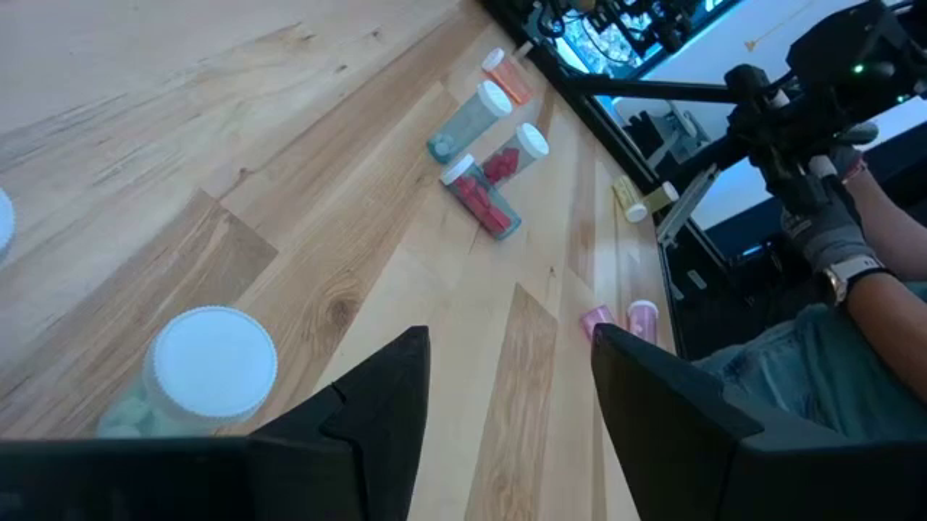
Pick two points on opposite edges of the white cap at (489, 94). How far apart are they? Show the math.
Physical size ≈ 2.6 cm
Opposite edges: (480, 84), (508, 113)
Size in pixels = sqrt((508 - 480)^2 + (113 - 84)^2) = 40 px
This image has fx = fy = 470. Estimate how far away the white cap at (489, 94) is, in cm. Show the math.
Distance from the camera = focal length * physical size / size in pixels = 470 * 2.6 / 40 = 30.6 cm
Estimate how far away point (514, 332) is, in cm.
30.2
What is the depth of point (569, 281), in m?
0.397
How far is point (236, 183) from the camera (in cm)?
20.6
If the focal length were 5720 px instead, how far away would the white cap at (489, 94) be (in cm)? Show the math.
Distance from the camera = focal length * physical size / size in pixels = 5720 * 2.6 / 40 = 371.8 cm
